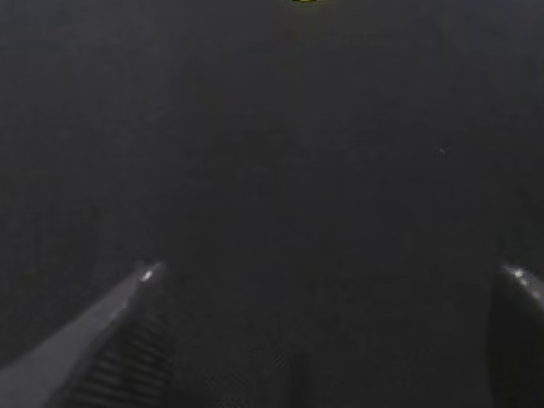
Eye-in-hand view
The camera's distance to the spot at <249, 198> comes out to 355 millimeters.
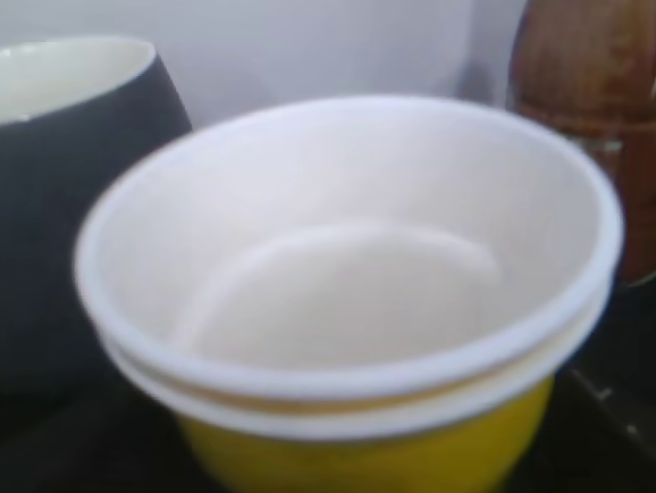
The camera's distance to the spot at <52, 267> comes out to 135 millimeters.
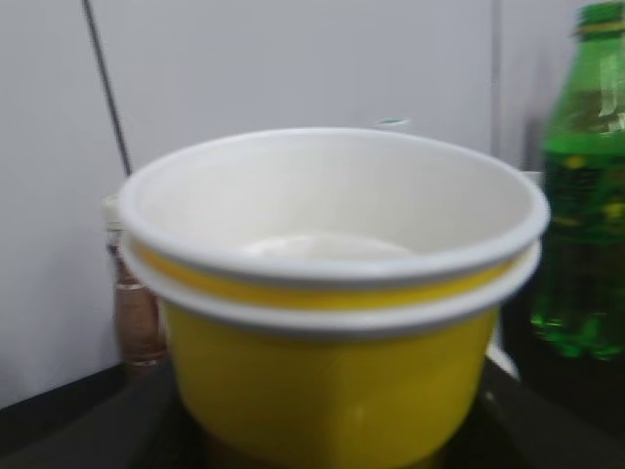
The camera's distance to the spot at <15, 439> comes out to 327 millimeters.
